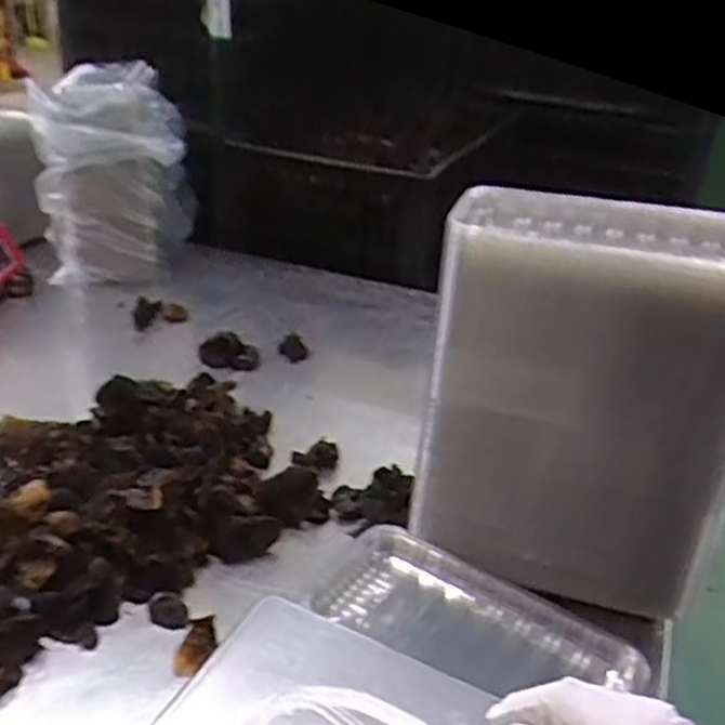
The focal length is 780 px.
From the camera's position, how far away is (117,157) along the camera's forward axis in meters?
1.165

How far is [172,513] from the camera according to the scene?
0.678 meters

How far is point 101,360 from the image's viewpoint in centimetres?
128.4

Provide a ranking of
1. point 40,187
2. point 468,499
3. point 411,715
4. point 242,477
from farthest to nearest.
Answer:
1. point 40,187
2. point 242,477
3. point 468,499
4. point 411,715

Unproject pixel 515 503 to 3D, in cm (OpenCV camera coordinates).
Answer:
(13.2, 12.2, 66.8)

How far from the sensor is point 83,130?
1.113 meters

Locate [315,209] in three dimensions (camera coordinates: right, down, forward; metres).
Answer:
(-0.085, -0.277, 1.405)

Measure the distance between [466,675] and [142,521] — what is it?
295mm

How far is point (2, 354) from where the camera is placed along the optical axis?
1239 mm

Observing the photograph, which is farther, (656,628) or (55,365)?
(55,365)

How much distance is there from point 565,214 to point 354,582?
35.4 cm

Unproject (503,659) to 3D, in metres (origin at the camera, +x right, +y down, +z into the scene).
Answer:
(0.109, 0.229, 0.597)

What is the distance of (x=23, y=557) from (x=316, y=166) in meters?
0.909

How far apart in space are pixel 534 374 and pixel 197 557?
0.326m

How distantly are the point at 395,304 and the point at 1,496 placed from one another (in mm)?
706

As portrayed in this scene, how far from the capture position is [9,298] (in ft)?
3.928

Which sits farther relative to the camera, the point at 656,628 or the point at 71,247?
the point at 71,247

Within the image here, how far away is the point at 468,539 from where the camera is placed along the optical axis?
68.6cm

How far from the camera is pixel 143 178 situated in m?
1.217

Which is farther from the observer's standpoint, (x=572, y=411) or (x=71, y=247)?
(x=71, y=247)

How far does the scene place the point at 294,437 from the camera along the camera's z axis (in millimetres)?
985

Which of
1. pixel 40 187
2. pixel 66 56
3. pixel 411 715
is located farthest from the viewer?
pixel 66 56

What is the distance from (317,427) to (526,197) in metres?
0.424
